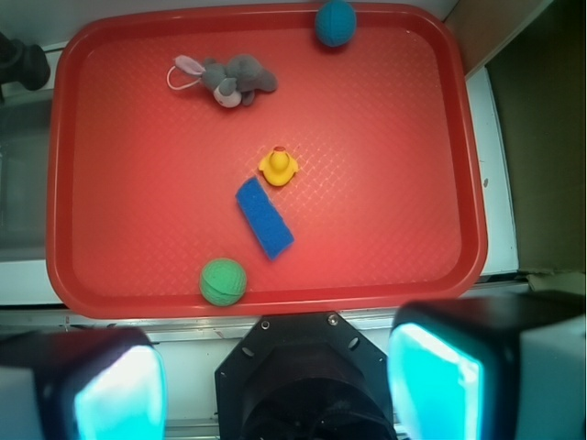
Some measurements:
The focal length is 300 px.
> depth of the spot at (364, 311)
27.8 cm
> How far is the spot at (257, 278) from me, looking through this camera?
28.0 cm
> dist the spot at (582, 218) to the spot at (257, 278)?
28.2 cm
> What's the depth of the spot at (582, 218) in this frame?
22.2 cm
